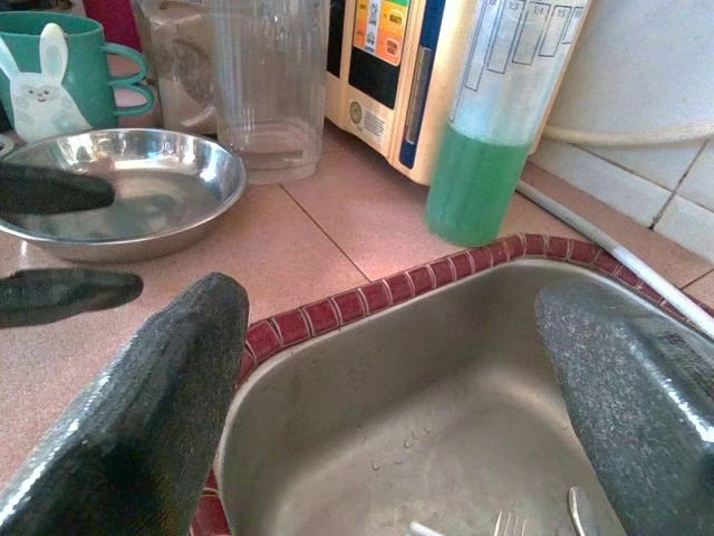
Is the distance from the camera to the spot at pixel 129,218 greater than the distance to the spot at pixel 623,199? Answer yes or no.
No

Is the distance from the camera to the spot at pixel 17,335 greater than the distance to the spot at pixel 434,455? Answer yes or no.
No

Is the distance from the camera to the spot at pixel 325,352 greater than the distance to the spot at pixel 676,350? Answer yes or no.
Yes

What distance is the spot at pixel 167,296 from the camera at, in centimetres?
26.2

Find the distance between the spot at pixel 434,455 and the spot at pixel 676,350. [centimetres]
33.5

